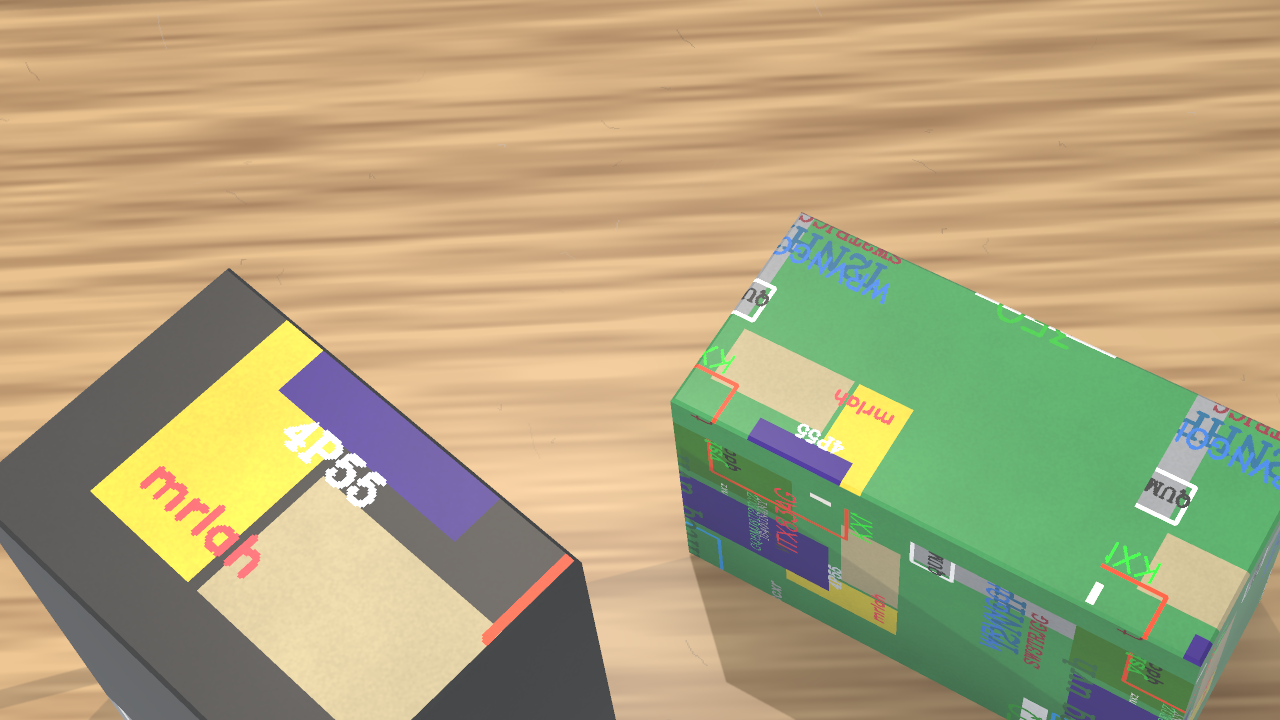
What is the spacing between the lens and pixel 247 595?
375 mm

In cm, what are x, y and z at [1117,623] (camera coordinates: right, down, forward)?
(9.6, 5.3, 45.5)

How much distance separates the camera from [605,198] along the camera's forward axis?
0.610 meters

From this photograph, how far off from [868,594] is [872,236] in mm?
121

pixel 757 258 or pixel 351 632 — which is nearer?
pixel 351 632

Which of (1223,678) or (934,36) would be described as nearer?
(1223,678)

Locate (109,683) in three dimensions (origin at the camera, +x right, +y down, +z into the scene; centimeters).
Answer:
(-10.4, 6.3, 44.3)

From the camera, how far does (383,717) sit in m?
0.362

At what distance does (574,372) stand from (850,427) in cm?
11.8

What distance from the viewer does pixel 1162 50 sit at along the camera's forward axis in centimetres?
62.2

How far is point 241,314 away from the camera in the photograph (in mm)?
405

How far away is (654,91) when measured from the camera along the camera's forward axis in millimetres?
628

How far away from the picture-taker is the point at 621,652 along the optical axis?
1.775ft

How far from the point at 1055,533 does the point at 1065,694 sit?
0.158ft

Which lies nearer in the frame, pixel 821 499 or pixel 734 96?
pixel 821 499

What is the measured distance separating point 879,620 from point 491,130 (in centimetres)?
18.8

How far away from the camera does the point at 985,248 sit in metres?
0.593

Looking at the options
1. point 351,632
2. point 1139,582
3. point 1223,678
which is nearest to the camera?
point 351,632

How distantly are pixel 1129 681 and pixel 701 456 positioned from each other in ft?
0.342

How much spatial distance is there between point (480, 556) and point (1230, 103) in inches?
12.47

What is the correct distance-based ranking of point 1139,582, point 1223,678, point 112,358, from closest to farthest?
1. point 1139,582
2. point 1223,678
3. point 112,358

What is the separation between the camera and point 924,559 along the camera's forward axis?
48.1 centimetres

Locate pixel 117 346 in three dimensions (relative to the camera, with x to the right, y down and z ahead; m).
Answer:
(-0.138, -0.004, 0.597)
